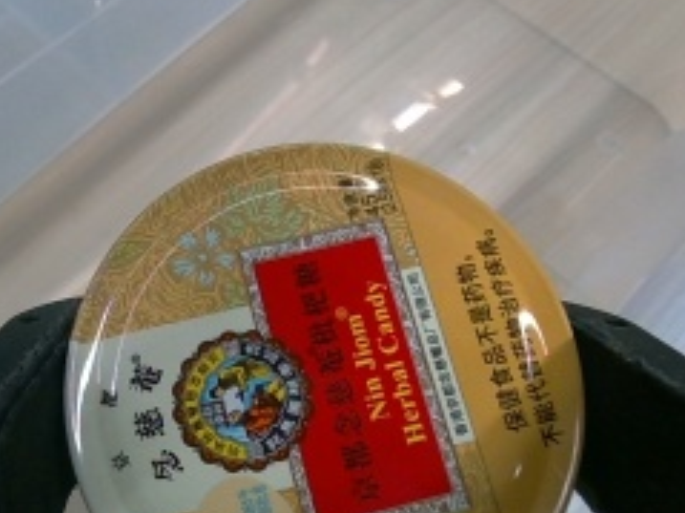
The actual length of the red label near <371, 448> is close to 3.4 centimetres.
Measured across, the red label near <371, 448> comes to 1.4 centimetres.
